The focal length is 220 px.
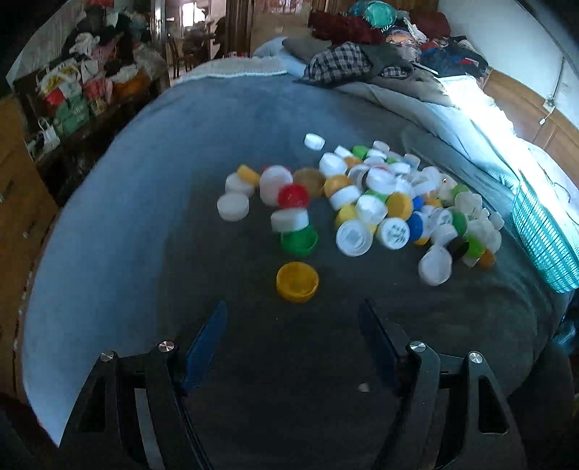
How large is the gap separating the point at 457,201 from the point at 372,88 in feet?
1.87

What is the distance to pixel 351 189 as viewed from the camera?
198 mm

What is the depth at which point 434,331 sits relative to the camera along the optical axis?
0.470 feet

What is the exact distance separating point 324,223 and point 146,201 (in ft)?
0.62

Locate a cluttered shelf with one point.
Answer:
(72,97)

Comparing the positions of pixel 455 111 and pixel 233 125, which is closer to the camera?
pixel 233 125

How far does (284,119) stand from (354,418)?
0.43m

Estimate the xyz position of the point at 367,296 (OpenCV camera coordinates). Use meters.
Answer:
(0.060, 0.040, 0.161)

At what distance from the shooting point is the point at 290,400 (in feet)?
0.37

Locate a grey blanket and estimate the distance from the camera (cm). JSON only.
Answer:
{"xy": [180, 144], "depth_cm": 27.7}

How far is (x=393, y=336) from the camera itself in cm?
8.0

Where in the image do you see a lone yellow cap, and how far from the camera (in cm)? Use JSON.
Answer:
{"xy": [297, 281], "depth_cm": 15.9}

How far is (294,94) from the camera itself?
1.597 ft

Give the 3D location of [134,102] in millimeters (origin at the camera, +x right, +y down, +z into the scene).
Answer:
(-916, -839, 858)

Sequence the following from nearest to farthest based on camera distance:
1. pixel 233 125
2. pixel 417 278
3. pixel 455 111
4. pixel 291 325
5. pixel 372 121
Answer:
1. pixel 291 325
2. pixel 417 278
3. pixel 233 125
4. pixel 372 121
5. pixel 455 111

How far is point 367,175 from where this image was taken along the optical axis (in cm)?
20.9

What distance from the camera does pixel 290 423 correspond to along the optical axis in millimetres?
102

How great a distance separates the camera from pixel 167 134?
11.58 inches

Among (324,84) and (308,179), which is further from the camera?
(324,84)

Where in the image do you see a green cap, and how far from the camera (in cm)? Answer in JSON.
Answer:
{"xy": [299, 241], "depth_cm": 17.9}

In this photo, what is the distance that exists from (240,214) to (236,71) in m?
0.78
